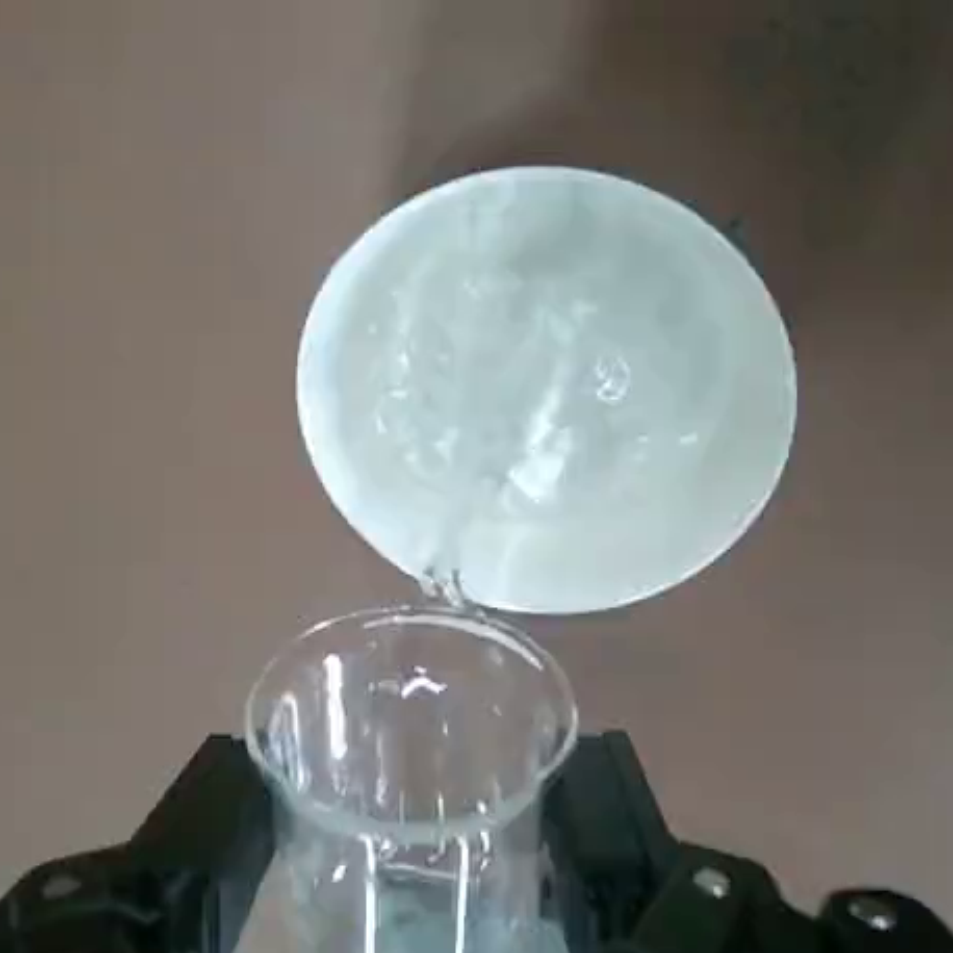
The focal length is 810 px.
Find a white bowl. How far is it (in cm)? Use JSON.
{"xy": [550, 379], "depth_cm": 20.4}
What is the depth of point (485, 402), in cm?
20.8
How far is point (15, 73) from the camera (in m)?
0.208
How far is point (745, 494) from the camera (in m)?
0.195
